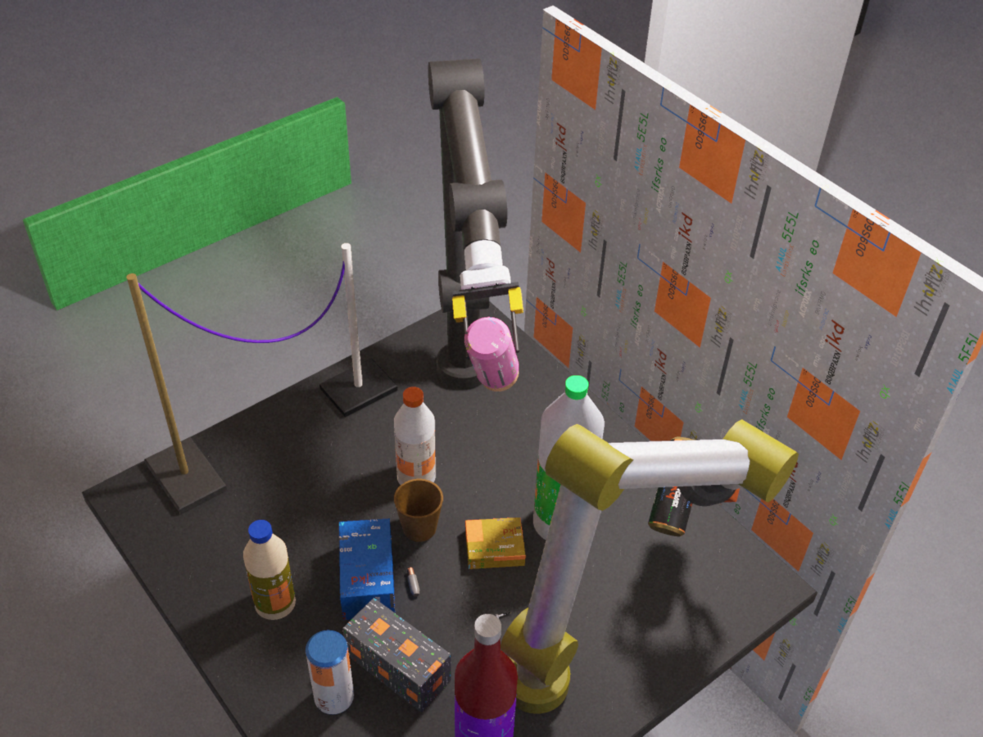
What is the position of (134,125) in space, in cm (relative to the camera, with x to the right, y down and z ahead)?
(-108.8, -74.1, 349.6)

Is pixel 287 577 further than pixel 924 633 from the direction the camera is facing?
No

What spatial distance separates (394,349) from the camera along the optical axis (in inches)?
79.40

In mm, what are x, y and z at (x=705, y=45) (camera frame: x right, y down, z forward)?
(456, -688, 2440)

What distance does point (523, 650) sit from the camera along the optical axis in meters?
1.476

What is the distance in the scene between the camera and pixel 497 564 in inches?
66.94

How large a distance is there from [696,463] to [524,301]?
1.702 m

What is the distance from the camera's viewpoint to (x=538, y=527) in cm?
174.0

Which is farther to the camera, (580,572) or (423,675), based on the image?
(423,675)

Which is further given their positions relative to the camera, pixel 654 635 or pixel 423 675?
pixel 654 635

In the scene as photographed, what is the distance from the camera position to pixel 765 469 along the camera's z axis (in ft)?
4.358

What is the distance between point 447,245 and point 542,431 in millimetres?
369

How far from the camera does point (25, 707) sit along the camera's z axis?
2.176 meters

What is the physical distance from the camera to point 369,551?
1648mm

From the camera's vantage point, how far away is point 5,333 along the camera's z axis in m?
2.866

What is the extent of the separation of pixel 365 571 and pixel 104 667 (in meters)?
0.893

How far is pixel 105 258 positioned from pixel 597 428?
179.2 centimetres
